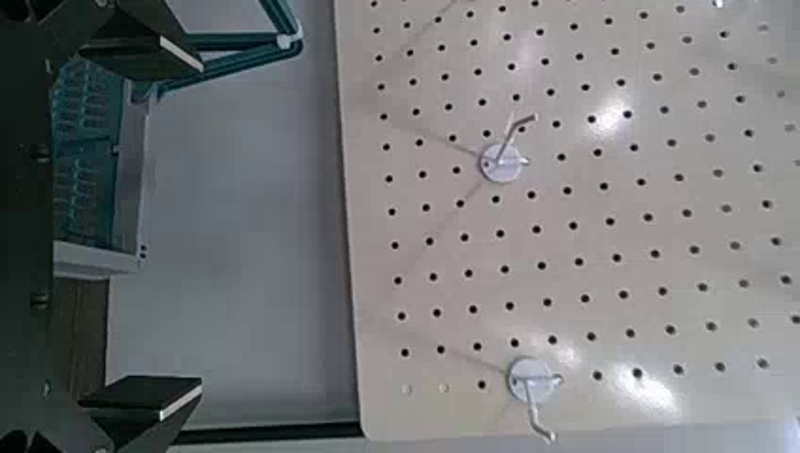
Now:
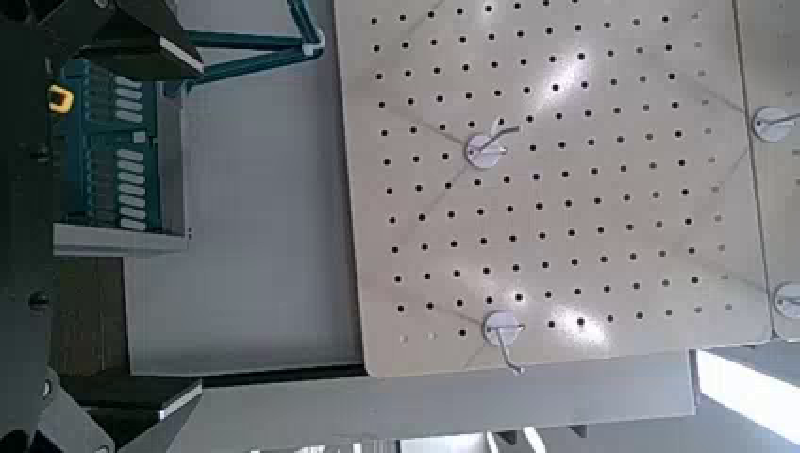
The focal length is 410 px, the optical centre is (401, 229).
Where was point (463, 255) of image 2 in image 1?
[480, 287]
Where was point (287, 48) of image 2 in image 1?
[263, 44]
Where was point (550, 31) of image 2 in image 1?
[574, 27]
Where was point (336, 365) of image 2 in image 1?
[330, 422]
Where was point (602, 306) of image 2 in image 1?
[666, 353]
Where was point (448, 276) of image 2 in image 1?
[462, 313]
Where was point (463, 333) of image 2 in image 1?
[482, 385]
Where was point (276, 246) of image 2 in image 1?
[268, 278]
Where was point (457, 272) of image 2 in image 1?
[473, 308]
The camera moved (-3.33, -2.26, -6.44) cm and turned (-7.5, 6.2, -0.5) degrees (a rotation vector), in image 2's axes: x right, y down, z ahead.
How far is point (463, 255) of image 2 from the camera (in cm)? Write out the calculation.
Match in image 1: (480, 287)
Lens distortion: small
With the camera's turn undone = (480, 287) rotated by (7.5, -6.2, 0.5) degrees = (434, 233)
Shift in x = 434 - 463 = -29 px
Pixels from centre = 434 - 401 = 33 px
Depth = (focal length · move right - pixels from centre · move ahead) / shift = (410 · (-3.33) - 33 · (-6.44)) / (-29) = (-1365.3 - (-212.52)) / (-29) = -1152.78 / (-29) = 39.8 cm
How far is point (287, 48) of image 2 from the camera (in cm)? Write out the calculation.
Match in image 1: (263, 44)
Lens distortion: small
With the camera's turn undone = (263, 44) rotated by (7.5, -6.2, 0.5) degrees = (201, -37)
Shift in x = 201 - 287 = -86 px
Pixels from centre = 201 - 401 = -200 px
Depth = (focal length · move right - pixels from centre · move ahead) / shift = (410 · (-3.33) - (-200) · (-6.44)) / (-86) = (-1365.3 - 1288) / (-86) = -2653.3 / (-86) = 30.9 cm
